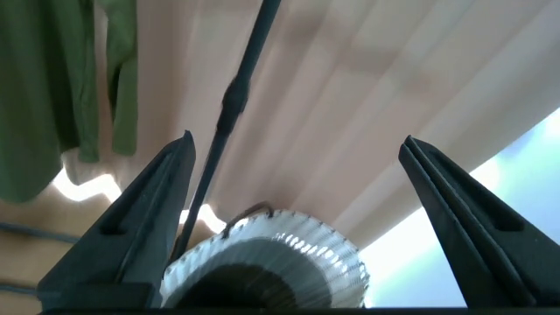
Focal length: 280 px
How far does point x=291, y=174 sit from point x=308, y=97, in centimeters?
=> 29.9 cm
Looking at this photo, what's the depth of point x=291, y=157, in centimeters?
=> 89.0 cm
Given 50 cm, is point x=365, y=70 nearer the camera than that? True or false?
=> false
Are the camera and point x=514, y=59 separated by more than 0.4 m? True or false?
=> true
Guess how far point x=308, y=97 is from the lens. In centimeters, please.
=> 72.3 cm
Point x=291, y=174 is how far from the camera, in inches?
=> 36.9 in
